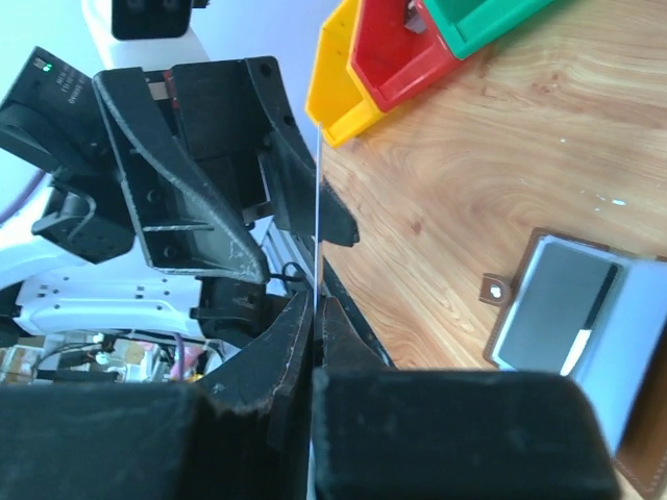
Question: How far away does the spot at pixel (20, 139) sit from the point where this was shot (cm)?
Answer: 27 cm

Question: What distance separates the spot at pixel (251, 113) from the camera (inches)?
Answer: 10 in

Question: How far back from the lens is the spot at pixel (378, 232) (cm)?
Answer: 51 cm

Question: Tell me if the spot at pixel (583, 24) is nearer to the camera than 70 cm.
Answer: yes

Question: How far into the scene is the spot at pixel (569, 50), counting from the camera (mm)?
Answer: 336 mm

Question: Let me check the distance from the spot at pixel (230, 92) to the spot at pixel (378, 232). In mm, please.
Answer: 291 mm

